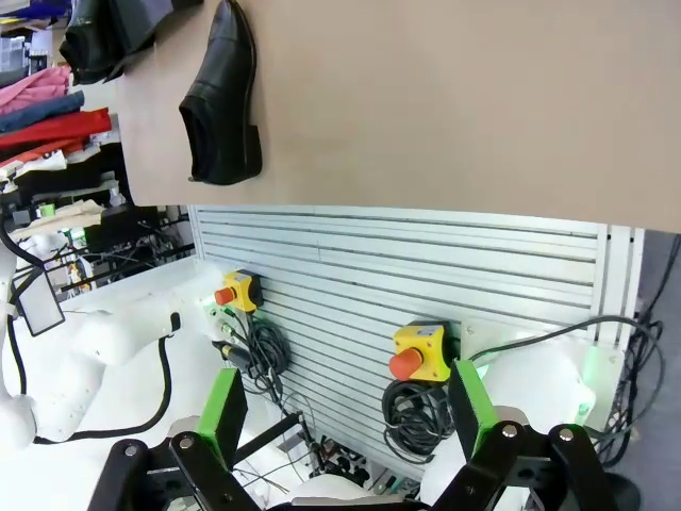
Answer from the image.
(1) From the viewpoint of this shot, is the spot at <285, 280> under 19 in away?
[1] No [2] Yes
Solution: [1]
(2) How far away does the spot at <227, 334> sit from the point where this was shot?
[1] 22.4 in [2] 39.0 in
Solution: [2]
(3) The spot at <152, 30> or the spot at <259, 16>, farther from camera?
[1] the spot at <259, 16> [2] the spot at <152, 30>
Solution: [2]
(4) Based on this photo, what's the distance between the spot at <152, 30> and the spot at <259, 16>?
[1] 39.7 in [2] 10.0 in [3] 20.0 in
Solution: [2]
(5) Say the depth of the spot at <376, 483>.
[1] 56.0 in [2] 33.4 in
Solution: [2]
